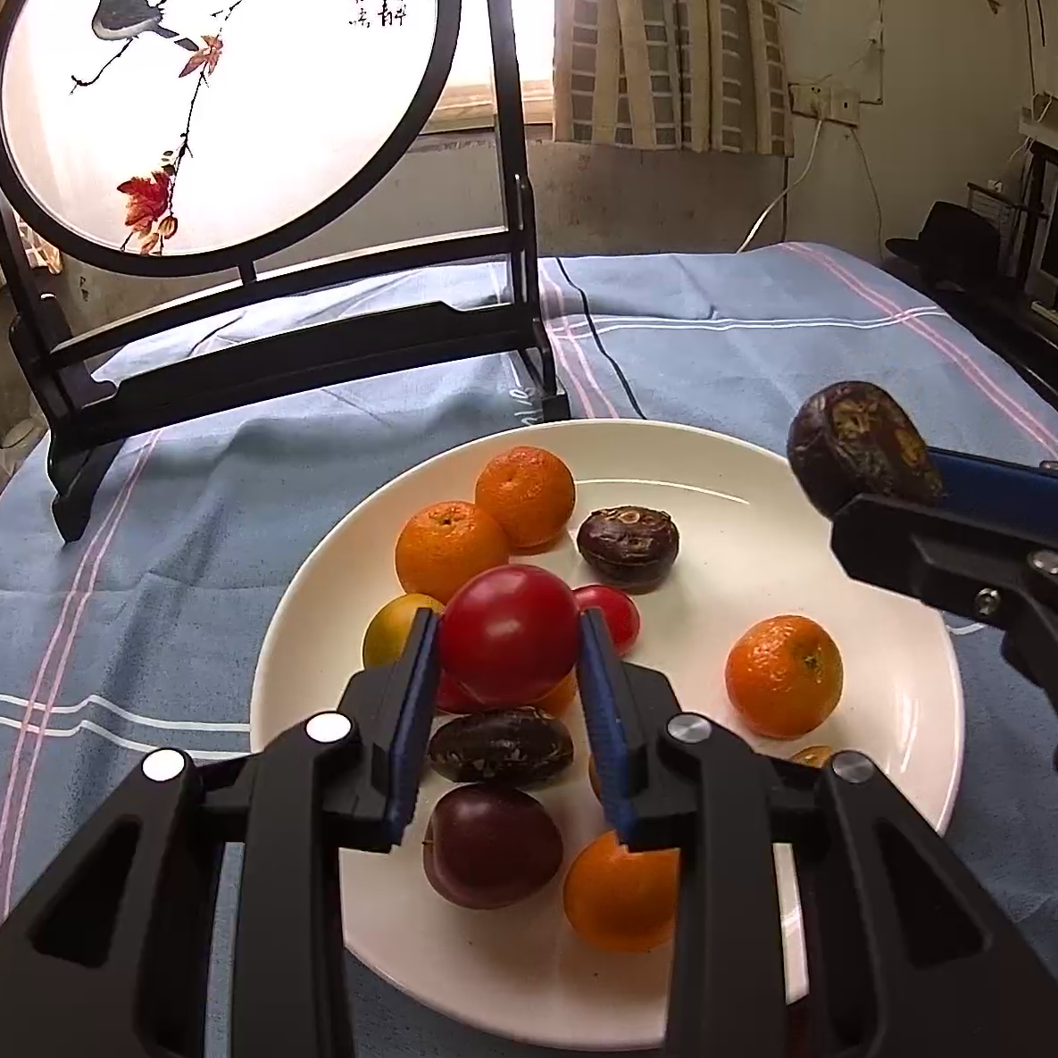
If the red tomato at (508, 636) and the painted screen got mixed up and traded places, where would the painted screen sit relative to the red tomato at (508, 636) afterward, left or right?
(A) right
(B) left
(A)
Once the picture is given a quarter turn to the right, is the painted screen positioned higher or lower than the red tomato at (508, 636)?
(A) higher
(B) lower
(A)
If the photo were mistakenly rotated 180 degrees and then flipped left-to-right, which side of centre would the white plate at (753, 536) be on, right or left?
(A) right
(B) left
(A)
If an editor dragged the two together until they overlapped, respecting occlusion by depth, which of the red tomato at (508, 636) or the painted screen would get covered?
(A) the red tomato
(B) the painted screen
(B)
Were the two exactly the same model, which would appear tinier in this gripper's view, the painted screen or the red tomato at (508, 636)?
(A) the red tomato
(B) the painted screen
(B)
Ignoring the half of the frame that the part of the white plate at (753, 536) is in, which half remains to look at, right or left?
(A) right
(B) left
(B)
